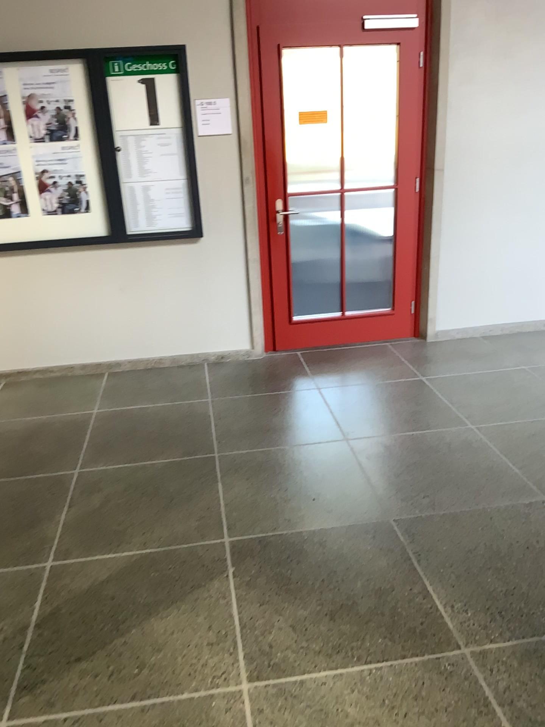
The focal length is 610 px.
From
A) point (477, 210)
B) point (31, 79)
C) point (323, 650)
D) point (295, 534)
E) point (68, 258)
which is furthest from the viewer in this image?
point (477, 210)

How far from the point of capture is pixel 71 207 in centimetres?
384

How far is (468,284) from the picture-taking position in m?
4.43

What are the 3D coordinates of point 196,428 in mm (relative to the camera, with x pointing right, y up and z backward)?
(-428, -371, -3346)

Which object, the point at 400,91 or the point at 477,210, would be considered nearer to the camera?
the point at 400,91

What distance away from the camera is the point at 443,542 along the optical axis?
2.34m

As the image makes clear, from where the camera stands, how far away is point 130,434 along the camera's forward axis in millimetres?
3307

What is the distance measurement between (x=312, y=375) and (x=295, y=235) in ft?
3.20

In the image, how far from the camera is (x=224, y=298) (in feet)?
13.8

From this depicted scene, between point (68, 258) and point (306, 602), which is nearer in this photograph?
point (306, 602)

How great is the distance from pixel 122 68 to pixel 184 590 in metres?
2.97

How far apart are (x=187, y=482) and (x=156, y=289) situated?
5.59ft

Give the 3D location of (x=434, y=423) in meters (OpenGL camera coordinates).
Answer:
(0.87, -0.33, -3.27)

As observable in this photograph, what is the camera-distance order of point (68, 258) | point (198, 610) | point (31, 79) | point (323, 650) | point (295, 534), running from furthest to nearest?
point (68, 258) → point (31, 79) → point (295, 534) → point (198, 610) → point (323, 650)

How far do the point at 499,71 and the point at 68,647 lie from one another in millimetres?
4059

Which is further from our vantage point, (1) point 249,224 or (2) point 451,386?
(1) point 249,224

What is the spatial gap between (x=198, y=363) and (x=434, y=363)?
5.28 feet

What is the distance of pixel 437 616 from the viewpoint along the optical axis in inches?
78.5

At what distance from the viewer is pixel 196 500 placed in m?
2.69

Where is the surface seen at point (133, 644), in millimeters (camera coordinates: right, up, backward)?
(-447, -903, -1939)

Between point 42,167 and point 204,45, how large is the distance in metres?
1.23

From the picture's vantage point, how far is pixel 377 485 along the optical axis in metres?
2.73

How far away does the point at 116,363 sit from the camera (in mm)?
4234
